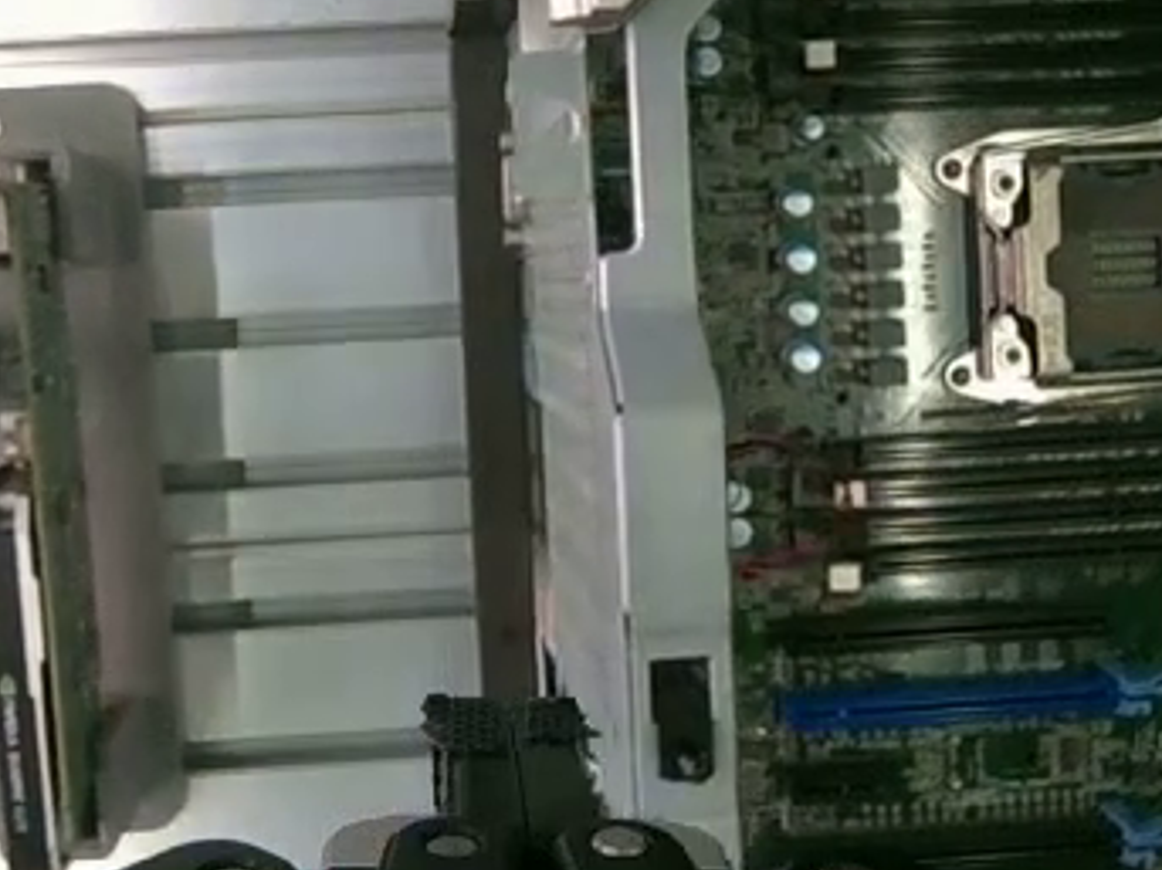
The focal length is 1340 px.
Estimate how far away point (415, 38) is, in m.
0.373
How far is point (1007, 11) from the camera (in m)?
0.357
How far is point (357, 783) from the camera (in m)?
0.379
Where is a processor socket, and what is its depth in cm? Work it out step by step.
Location: (1126, 242)
Edges: (1118, 125), (1127, 396)
Size in pixels = √((1127 - 1118)² + (396 - 125)²) = 271 px
Physical size ≈ 7.3 cm
Distance from the camera = focal length · physical size / size in pixels = 1340 · 7.3 / 271 = 36.1 cm
